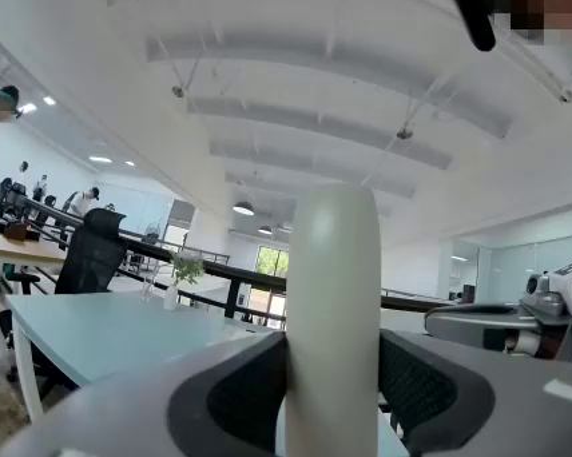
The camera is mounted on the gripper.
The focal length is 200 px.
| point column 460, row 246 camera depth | 3.59 m. |
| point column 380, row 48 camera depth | 1.76 m. |
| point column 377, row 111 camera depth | 2.80 m. |
